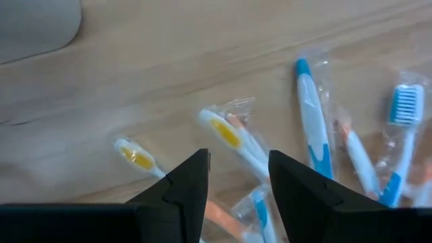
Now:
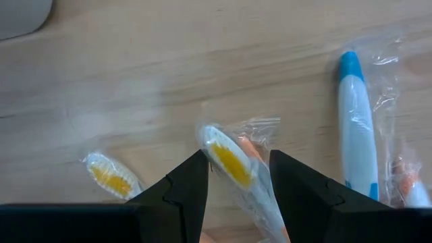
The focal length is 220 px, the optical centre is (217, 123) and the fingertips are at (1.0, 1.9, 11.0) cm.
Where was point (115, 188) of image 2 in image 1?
[140, 164]
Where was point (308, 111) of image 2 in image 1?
[275, 90]
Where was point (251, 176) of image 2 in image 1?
[240, 141]
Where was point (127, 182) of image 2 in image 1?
[148, 160]
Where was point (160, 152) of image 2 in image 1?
[170, 134]
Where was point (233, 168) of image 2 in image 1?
[228, 136]
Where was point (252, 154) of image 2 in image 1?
[238, 126]
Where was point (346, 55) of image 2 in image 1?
[300, 60]
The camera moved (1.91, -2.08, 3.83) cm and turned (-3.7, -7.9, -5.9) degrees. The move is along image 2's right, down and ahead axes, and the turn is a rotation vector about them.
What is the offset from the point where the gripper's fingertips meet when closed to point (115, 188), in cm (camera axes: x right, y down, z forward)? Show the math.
In image 1: (140, 164)
Lens distortion: small
Corrected for the turn = (140, 164) rotated by (3.7, 7.9, 5.9) degrees = (170, 142)
Parallax in x = 170 − 115 = 55 px
Pixels from centre = 170 − 217 = -47 px
Depth = (focal length × move right − pixels from centre × move ahead) / parallax = (220 × 1.91 − (-47) × 3.83) / 55 = (420.2 − (-180.01)) / 55 = 600.21 / 55 = 10.9 cm
Right of the camera = (x − centre x) × depth / focal length = (115 − 217) × 10.9 / 220 = -5.1 cm
Down from the camera = (y − centre y) × depth / focal length = (188 − 123) × 10.9 / 220 = 3.2 cm
Offset = (right, down, depth) − fingertips = (-5.1, 3.2, 10.9) − (1.0, 1.9, 11.0) = (-6.1, 1.3, -0.1) cm
If I closed now, would that point be between the fingertips? no
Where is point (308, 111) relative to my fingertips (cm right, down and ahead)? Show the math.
In image 1: (275, 90)
Lens distortion: small
Corrected for the turn = (275, 90) rotated by (3.7, 7.9, 5.9) degrees = (314, 81)
Parallax in y = 81 − 111 = -30 px
Pixels from centre = 81 − 123 = -42 px
Depth = (focal length × move down − pixels from centre × move ahead) / parallax = (220 × (-2.08) − (-42) × 3.83) / (-30) = (-457.6 − (-160.86)) / (-30) = -296.74 / (-30) = 9.9 cm
Right of the camera = (x − centre x) × depth / focal length = (308 − 217) × 9.9 / 220 = 4.1 cm
Down from the camera = (y − centre y) × depth / focal length = (111 − 123) × 9.9 / 220 = -0.5 cm
Offset = (right, down, depth) − fingertips = (4.1, -0.5, 9.9) − (1.0, 1.9, 11.0) = (3.1, -2.4, -1.1) cm
If I closed now, would that point be between the fingertips? no
